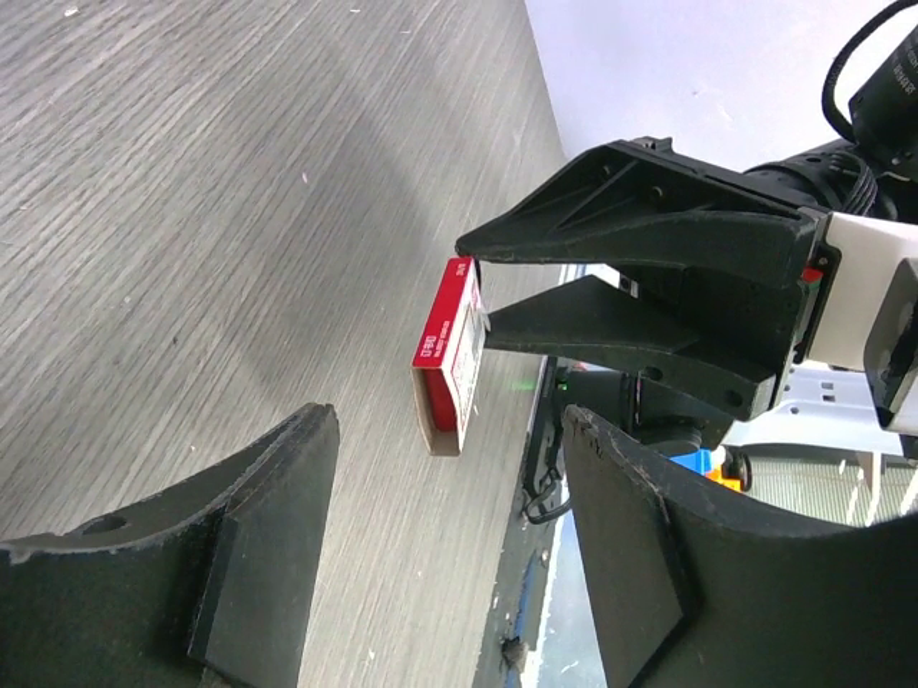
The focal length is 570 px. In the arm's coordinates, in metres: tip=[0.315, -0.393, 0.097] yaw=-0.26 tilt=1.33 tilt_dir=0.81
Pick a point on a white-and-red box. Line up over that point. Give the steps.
White-and-red box: pixel (451, 347)
Where the gripper would land: (226, 419)
Offset right in the picture ~ 0.019 m
Offset up in the picture ~ 0.022 m
Picture right, in the arm's axes = (cos(yaw), sin(yaw)) = (cos(-0.26), sin(-0.26)) = (0.966, -0.257)
Picture up, in the arm's axes = (-sin(yaw), cos(yaw)) = (0.257, 0.966)
Move = offset right * picture right + offset up * picture up = 0.019 * (0.966, -0.257) + 0.022 * (0.257, 0.966) = (0.024, 0.016) m
New position = tip + move = (0.315, -0.393) + (0.024, 0.016) = (0.339, -0.377) m
Distance to move = sqrt(0.024**2 + 0.016**2) = 0.029 m
Lined up before moving (within 0.02 m)? 0.029 >= 0.02, so no
